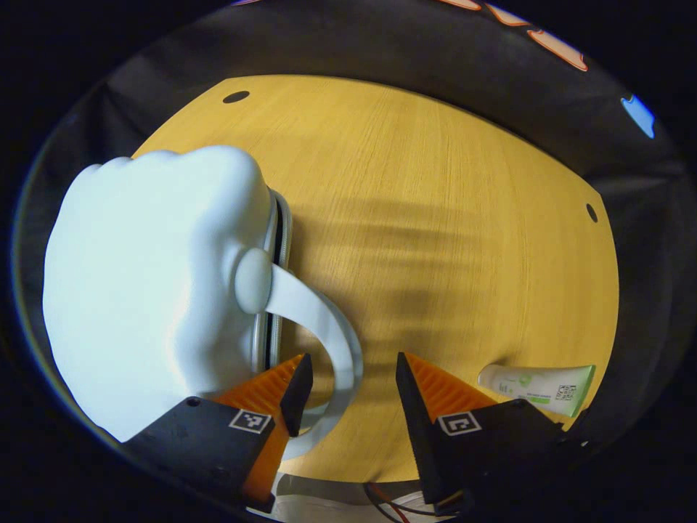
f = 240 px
1. Tell me how far it is between the wooden table at <446, 218> and the point at <492, 385>.
[A] 22.7cm
[B] 10.9cm
[C] 46.9cm
A
2. please estimate depth for the point at <214, 278>
[A] 13.6cm
[B] 21.1cm
[C] 8.7cm
C
3. Is the wooden table at <446, 218> at less than 50cm from the camera?
[A] Yes
[B] No
A
4. I want to know how far the point at <476, 357> is from the camera.
[A] 10.2cm
[B] 4.8cm
[C] 21.6cm
C
5. what depth is the point at <492, 385> at
[A] 37.5cm
[B] 4.1cm
[C] 8.6cm
[D] 17.9cm
D
6. Hey, which is nearer the camera, the point at <447, 338> or the point at <552, 214>?
[A] the point at <447, 338>
[B] the point at <552, 214>
A
7. What distance is the point at <366, 396> from the camera at?
[A] 9.6cm
[B] 19.7cm
B
